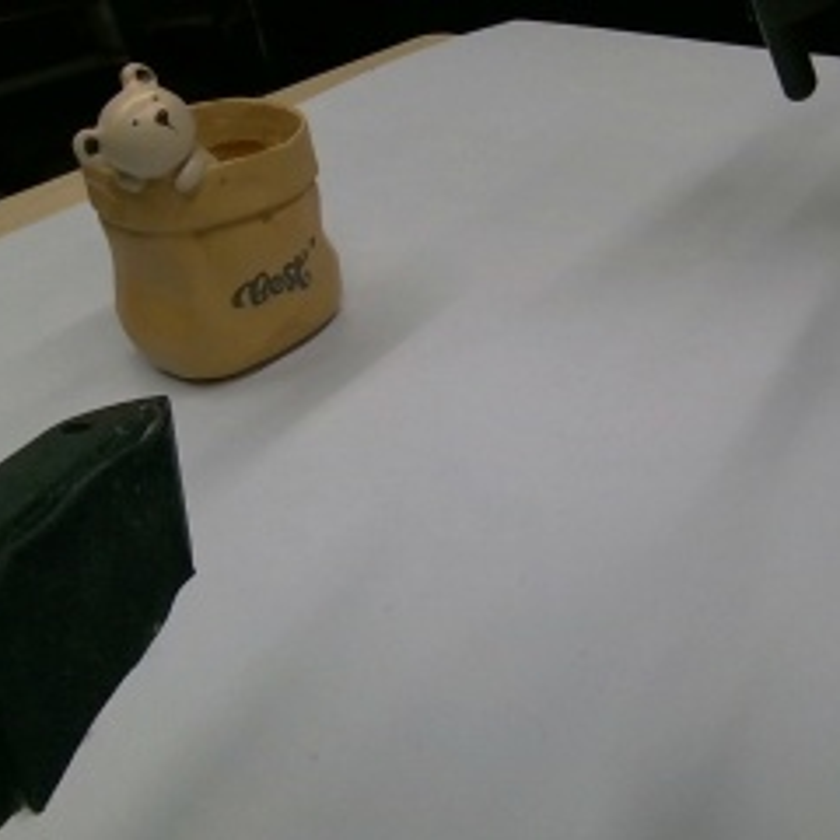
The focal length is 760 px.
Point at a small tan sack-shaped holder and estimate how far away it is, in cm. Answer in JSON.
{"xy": [208, 204], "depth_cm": 24.3}
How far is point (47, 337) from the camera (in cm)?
31.0
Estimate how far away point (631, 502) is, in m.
0.228
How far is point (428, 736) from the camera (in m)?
0.174
